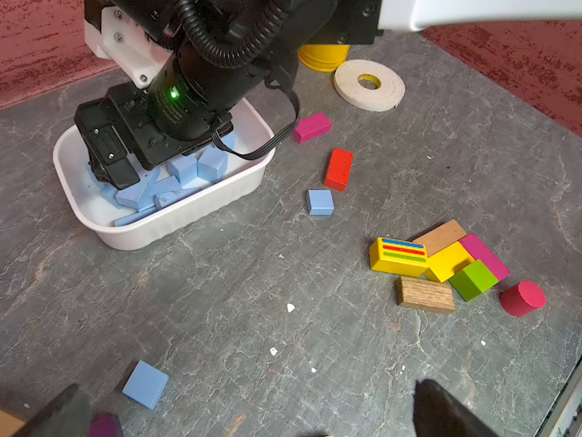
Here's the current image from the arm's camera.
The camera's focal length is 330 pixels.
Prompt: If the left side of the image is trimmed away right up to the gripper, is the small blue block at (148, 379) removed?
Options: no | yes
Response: yes

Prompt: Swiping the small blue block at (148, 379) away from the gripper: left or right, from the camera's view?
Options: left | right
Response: left

